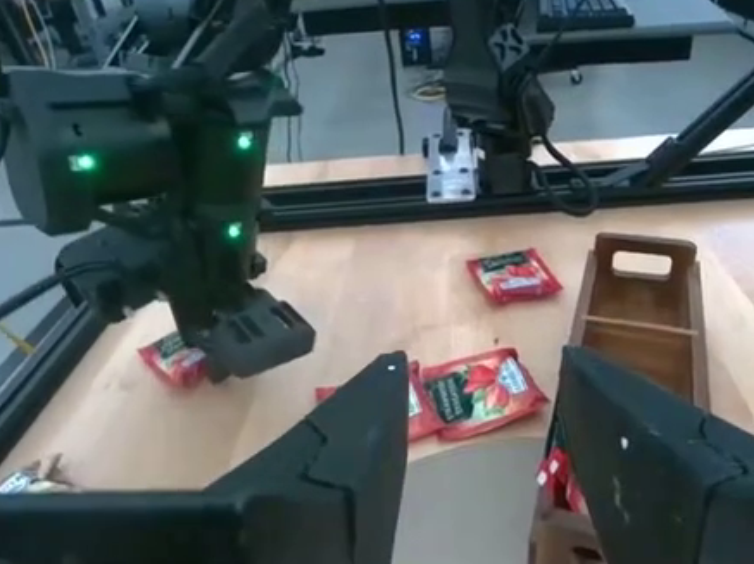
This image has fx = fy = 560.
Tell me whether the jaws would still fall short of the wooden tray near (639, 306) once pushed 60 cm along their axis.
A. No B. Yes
A.
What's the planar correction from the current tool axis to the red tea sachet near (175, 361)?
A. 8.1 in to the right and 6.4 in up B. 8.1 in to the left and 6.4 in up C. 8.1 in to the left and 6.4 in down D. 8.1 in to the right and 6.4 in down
C.
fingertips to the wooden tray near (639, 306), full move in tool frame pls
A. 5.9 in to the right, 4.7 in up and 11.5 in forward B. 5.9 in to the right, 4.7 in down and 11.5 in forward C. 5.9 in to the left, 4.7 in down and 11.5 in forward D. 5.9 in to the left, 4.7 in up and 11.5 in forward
B.
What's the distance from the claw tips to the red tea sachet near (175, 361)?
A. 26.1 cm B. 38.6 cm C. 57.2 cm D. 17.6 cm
B.
